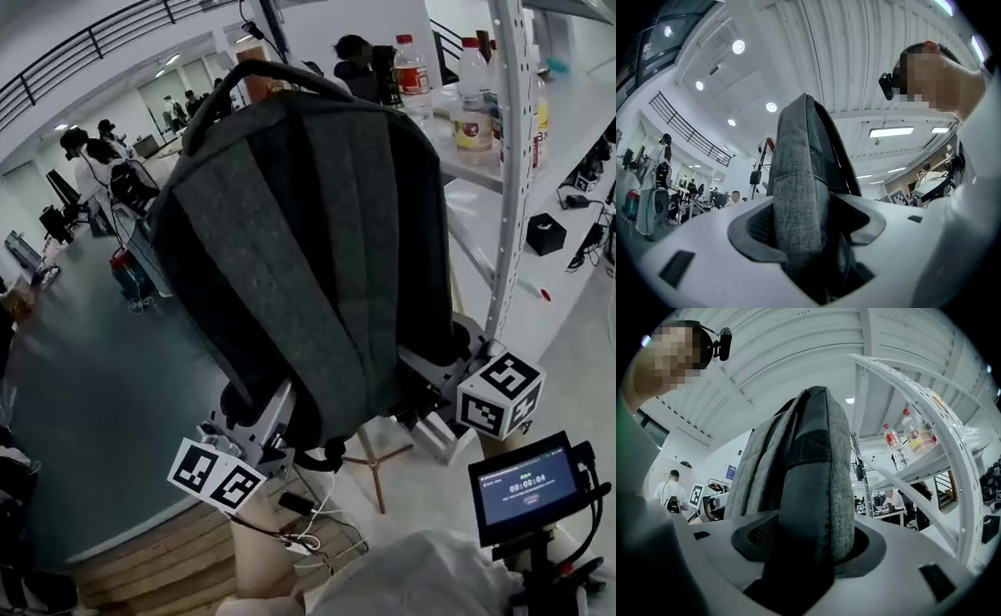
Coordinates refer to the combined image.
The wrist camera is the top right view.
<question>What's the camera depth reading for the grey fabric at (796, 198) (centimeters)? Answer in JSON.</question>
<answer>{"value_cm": 7.6}</answer>
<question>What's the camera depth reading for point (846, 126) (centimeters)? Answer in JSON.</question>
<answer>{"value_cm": 191.2}</answer>
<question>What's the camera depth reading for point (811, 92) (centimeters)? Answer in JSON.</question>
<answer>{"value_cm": 134.9}</answer>
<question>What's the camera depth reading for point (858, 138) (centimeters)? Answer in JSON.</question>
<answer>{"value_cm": 221.7}</answer>
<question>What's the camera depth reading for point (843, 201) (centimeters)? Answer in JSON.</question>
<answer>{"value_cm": 8.1}</answer>
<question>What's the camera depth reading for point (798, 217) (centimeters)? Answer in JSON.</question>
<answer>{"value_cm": 6.9}</answer>
